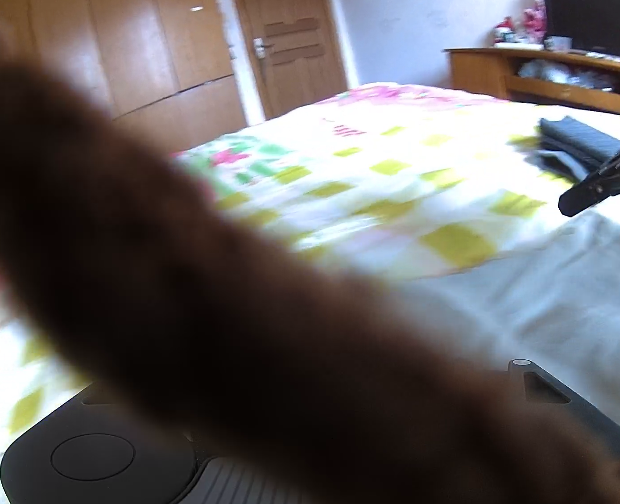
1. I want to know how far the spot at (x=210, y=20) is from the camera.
178.0cm
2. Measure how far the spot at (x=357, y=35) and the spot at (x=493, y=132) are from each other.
279.4cm
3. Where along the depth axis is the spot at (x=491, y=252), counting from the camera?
26.8cm
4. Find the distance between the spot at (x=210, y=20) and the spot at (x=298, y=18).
109.1cm
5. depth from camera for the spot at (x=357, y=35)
264.4cm
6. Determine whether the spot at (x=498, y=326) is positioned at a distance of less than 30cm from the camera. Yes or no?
yes
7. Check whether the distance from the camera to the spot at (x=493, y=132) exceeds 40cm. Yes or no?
yes
